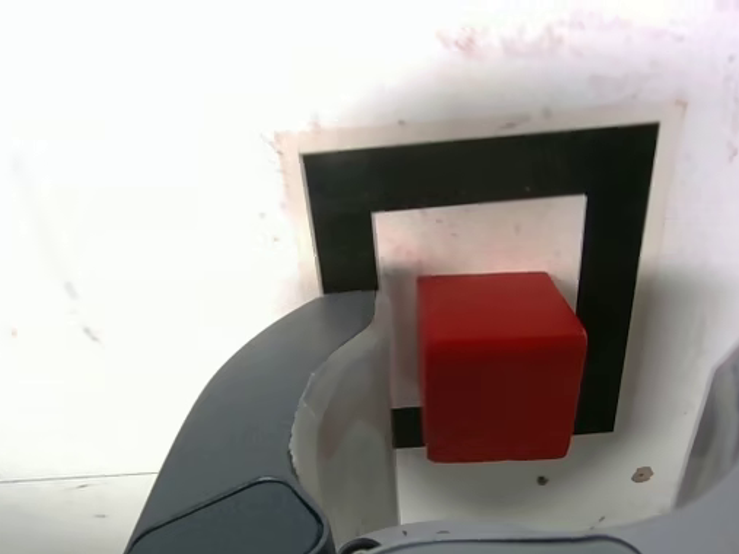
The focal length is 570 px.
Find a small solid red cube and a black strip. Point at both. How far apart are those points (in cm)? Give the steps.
Small solid red cube: pixel (499, 336), depth ~ 14.0 cm
Black strip: pixel (599, 164), depth ~ 15.8 cm
Offset in the image plane ~ 5.8 cm
Depth offset = 15.8 - 14.0 = 1.8 cm
Straight-line distance = sqrt(offset in the image plane**2 + depth offset**2) = sqrt(5.8**2 + 1.8**2) = 6.1 cm
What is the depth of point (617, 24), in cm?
14.0
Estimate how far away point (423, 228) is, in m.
0.167
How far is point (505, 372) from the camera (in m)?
0.142
